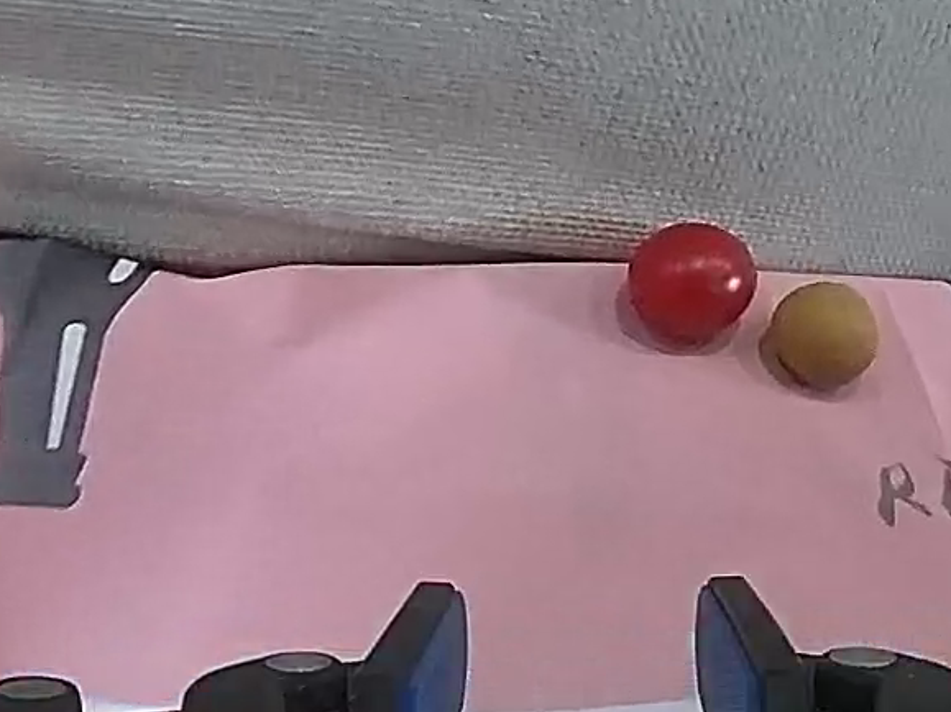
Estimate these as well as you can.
Right or left? Which way must the small red fruit at (692,282) be moved for it to appear horizontally centred in the photo?
=> left
With the gripper fingers opening to 5.4cm, is the small brown fruit at (820,335) too wide to fit between them?
=> No.
Relative to the small brown fruit at (820,335), how far left/right, up/down and forward/back is the small red fruit at (692,282), using the camera's directions? (Unit: centimetres) Count right and down and forward as positive.
=> (-3.3, -1.3, -0.3)
